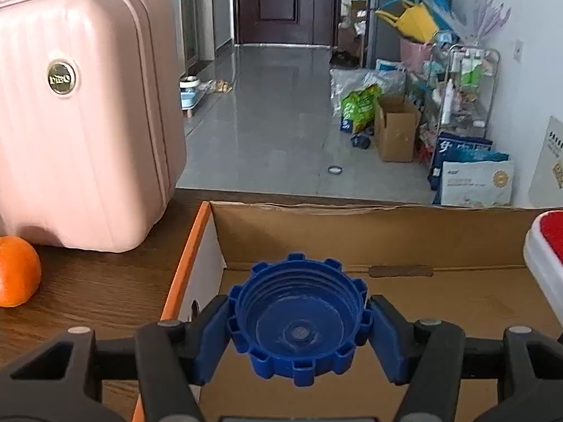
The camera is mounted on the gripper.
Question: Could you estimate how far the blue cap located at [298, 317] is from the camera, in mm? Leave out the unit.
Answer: 147

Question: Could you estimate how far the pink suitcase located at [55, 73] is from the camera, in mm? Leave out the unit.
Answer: 250

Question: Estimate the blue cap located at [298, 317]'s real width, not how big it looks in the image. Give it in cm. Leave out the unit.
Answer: 4.8

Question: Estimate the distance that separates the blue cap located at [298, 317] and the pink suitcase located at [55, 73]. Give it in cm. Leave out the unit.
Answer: 24.4

